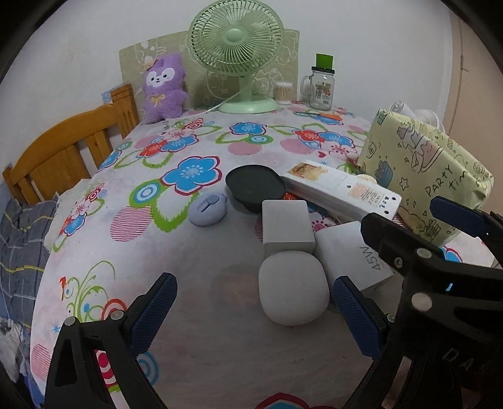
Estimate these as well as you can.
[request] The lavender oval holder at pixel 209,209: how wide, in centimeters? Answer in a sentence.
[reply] The lavender oval holder at pixel 209,209 measures 3.7 centimeters across.
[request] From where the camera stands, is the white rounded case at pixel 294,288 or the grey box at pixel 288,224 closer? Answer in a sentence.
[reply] Weighing the white rounded case at pixel 294,288 against the grey box at pixel 288,224 for camera distance, the nearer is the white rounded case.
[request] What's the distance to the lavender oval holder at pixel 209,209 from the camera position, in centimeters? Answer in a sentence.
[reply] From the viewpoint of this photo, the lavender oval holder at pixel 209,209 is 18.0 centimeters away.
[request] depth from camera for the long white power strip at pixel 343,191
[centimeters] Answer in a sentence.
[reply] From the lens, the long white power strip at pixel 343,191 is about 15.9 centimeters away.
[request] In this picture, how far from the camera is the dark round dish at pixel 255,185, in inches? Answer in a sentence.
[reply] From the lens, the dark round dish at pixel 255,185 is about 7.7 inches away.
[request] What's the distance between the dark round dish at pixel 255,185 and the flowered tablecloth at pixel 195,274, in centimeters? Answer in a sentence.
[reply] The distance separating the dark round dish at pixel 255,185 and the flowered tablecloth at pixel 195,274 is roughly 10.5 centimeters.
